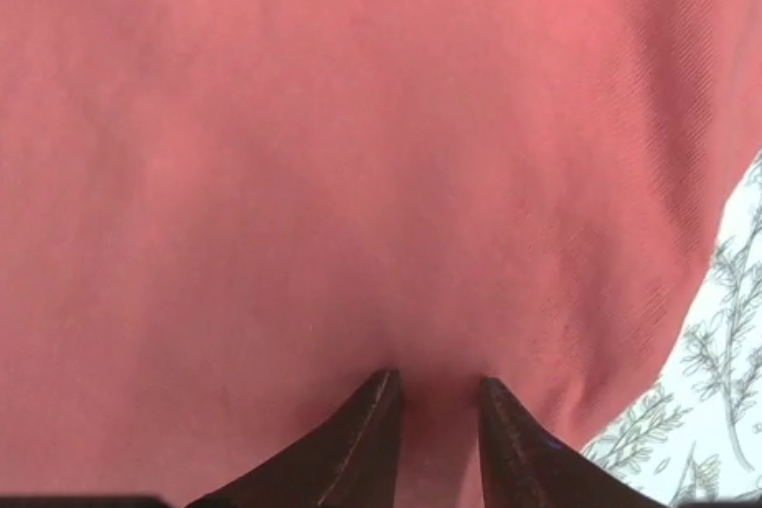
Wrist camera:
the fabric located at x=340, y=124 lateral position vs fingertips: left by 2 cm
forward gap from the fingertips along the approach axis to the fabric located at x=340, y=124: 3 cm
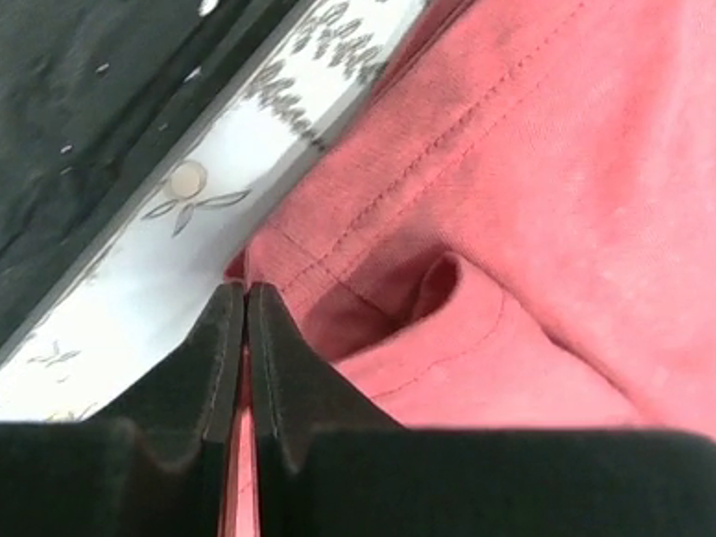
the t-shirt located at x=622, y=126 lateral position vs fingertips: right by 8 cm
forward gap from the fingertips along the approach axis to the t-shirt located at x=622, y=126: 4 cm
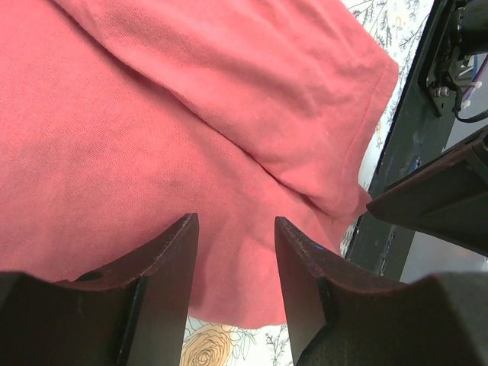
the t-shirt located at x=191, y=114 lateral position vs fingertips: left by 2 cm
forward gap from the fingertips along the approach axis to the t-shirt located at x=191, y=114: 4 cm
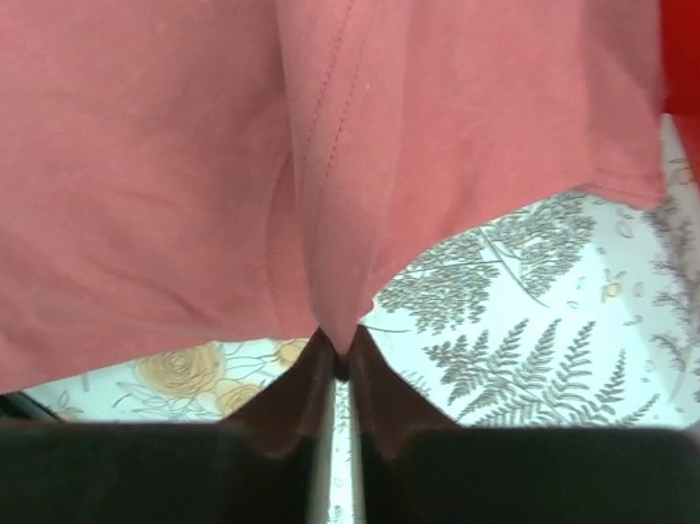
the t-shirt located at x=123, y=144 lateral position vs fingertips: left by 9 cm
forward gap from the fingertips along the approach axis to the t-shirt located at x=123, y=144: 9 cm
